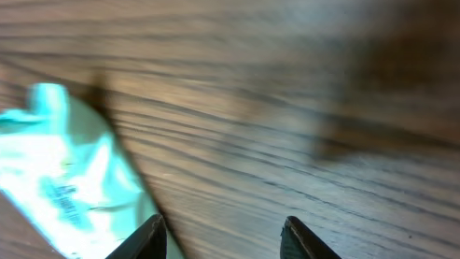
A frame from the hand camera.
1. Tell me the along-axis distance from the gripper's tips to the teal packet @ column 43, row 149.
I'd say 35 mm.
2. What left/right and up/down correction puts the teal packet @ column 43, row 149 dead ahead of the jaws?
Needs 73 mm left and 10 mm up to point at the teal packet @ column 43, row 149.
